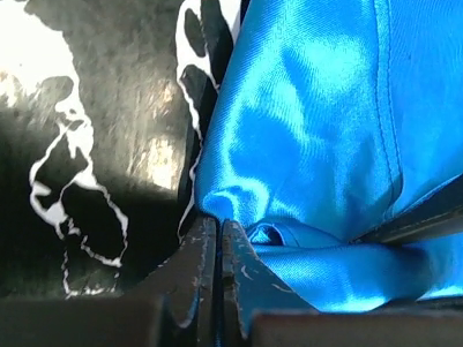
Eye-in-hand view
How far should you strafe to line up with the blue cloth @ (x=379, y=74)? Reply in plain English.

The left/right gap between the gripper fingers and the blue cloth measures 0.06 m to the right.

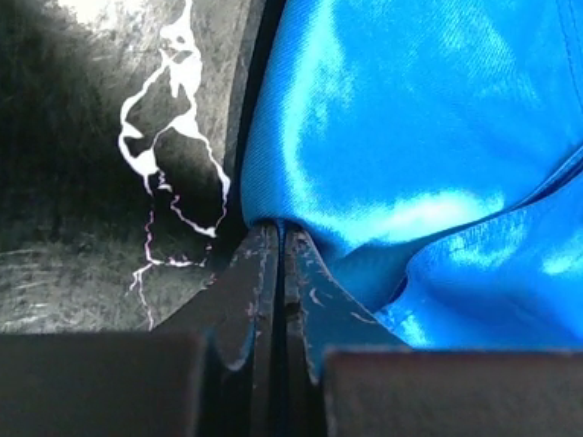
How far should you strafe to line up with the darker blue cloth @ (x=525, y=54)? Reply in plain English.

The left/right gap between the gripper fingers and the darker blue cloth measures 0.07 m to the right.

